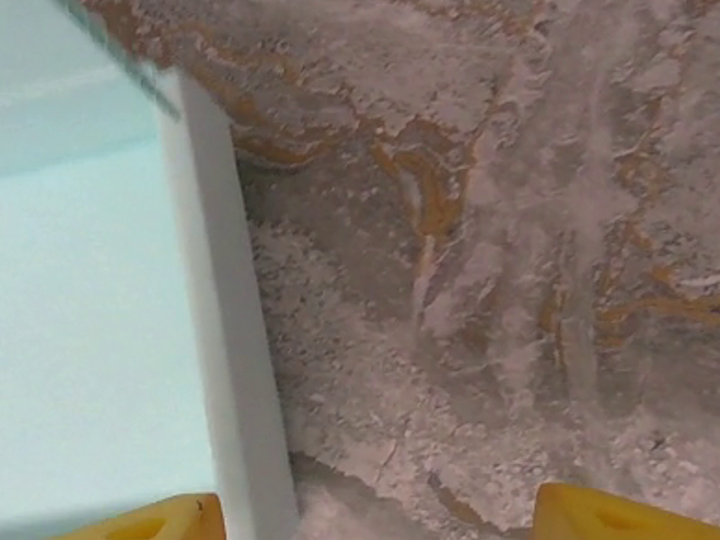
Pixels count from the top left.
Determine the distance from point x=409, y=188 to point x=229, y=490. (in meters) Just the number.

0.083

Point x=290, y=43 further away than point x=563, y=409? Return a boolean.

true

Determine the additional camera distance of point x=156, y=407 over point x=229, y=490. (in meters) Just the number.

0.043

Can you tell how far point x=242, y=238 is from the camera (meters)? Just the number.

0.171

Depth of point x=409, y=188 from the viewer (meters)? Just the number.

0.180

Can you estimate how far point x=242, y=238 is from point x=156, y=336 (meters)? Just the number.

0.036

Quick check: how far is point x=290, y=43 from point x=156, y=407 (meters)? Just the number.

0.100

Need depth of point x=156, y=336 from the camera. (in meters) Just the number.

0.185

